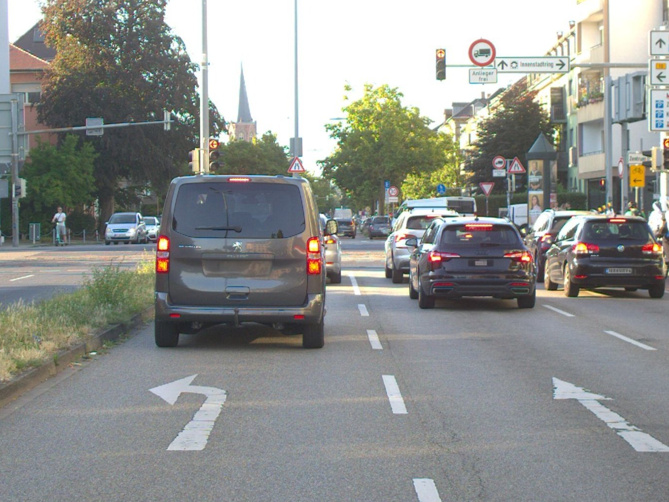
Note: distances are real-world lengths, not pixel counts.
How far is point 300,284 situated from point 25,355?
3600 mm

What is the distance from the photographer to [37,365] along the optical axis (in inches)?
571

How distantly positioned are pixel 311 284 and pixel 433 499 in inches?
352

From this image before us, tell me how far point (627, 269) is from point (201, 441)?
19380 mm

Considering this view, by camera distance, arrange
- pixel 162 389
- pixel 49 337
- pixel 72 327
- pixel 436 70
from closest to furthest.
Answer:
pixel 162 389
pixel 49 337
pixel 72 327
pixel 436 70

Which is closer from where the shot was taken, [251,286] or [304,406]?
[304,406]

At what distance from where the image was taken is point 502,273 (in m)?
25.5

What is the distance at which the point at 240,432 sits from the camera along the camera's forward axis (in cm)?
1149

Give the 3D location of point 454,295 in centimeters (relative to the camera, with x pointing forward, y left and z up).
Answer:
(2604, -184, -67)

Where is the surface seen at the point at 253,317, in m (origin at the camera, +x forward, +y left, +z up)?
(17.43, 0.84, -0.68)

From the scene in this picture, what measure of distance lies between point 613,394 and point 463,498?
18.0ft

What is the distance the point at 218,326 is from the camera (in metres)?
18.5

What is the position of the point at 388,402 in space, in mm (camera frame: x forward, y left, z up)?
(13463, -427, -1196)

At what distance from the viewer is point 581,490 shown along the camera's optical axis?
9.30 metres

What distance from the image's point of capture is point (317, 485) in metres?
9.42

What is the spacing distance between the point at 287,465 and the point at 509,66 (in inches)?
1359

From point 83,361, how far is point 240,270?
2205mm

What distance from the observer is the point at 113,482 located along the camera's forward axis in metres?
9.41

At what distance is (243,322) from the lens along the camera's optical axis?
58.6 ft

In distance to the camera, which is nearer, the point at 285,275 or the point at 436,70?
the point at 285,275

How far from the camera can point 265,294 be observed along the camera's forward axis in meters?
17.7

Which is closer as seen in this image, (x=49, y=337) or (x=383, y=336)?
(x=49, y=337)

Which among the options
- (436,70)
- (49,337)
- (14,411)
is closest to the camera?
(14,411)
